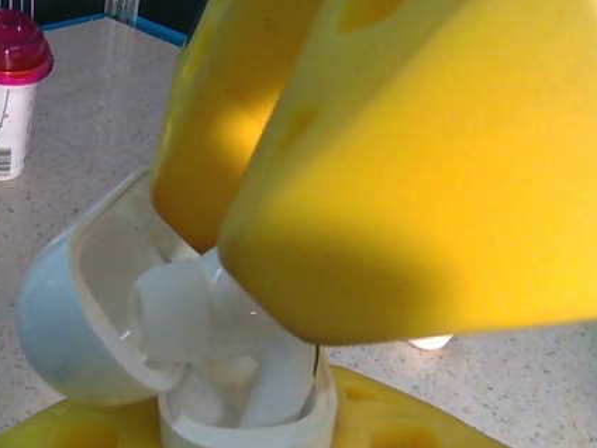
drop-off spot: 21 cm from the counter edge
- At what distance from the camera does pixel column 525, row 204 appear?
- 38 mm
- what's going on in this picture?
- a gripper is reaching into a small open case on a speckled countertop, with a lidded tub off to the side.
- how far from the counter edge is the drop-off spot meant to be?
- it's meant to be 21 cm from the counter edge.
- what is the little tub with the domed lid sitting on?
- it's sitting on the speckled countertop.
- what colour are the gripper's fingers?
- they're yellow.
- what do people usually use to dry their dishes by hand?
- people usually use a tea towel.
